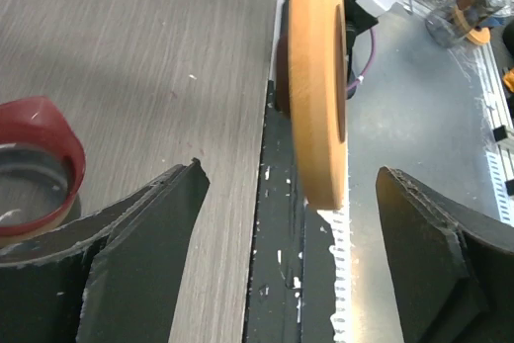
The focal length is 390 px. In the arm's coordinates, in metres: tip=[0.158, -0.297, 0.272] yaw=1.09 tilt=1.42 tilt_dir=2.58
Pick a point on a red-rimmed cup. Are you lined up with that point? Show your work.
Red-rimmed cup: at (27, 127)
Spot straight below the gripper: (288, 174)
Offset right in the picture ~ -0.105 m
Offset up in the picture ~ 0.059 m
Picture right, in the arm's axes = (cos(yaw), sin(yaw)) = (cos(1.09), sin(1.09)) = (0.462, 0.887)
Picture up, in the arm's axes = (-sin(yaw), cos(yaw)) = (-0.887, 0.462)
Move = offset right * picture right + offset up * picture up = -0.105 * (0.462, 0.887) + 0.059 * (-0.887, 0.462) = (-0.101, -0.066) m
Goal = tip + move = (0.158, -0.297) + (-0.101, -0.066) = (0.057, -0.363) m
Distance to move = sqrt((-0.101)**2 + (-0.066)**2) = 0.121 m
Lined up (within 0.02 m)? 0.121 >= 0.02, so no
